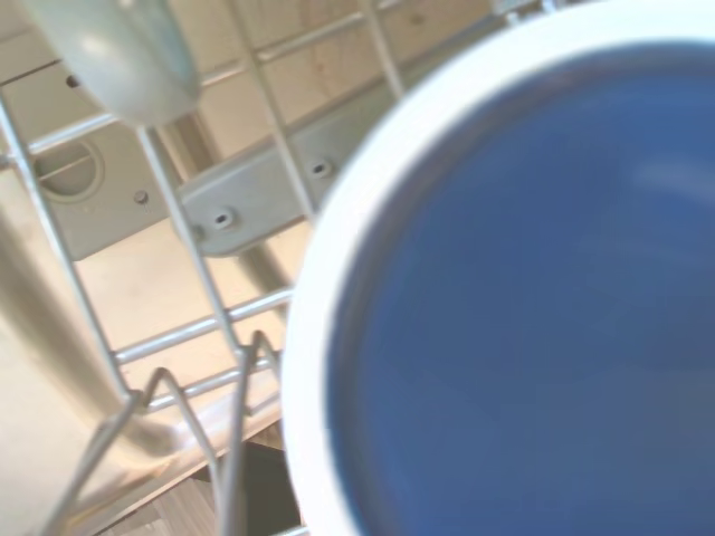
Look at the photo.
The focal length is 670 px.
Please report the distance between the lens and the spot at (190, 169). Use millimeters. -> 415 millimeters
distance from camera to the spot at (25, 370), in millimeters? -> 386 millimeters
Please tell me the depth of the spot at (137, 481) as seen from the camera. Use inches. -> 16.9 inches
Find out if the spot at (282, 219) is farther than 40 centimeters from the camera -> no
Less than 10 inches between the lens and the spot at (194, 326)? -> yes
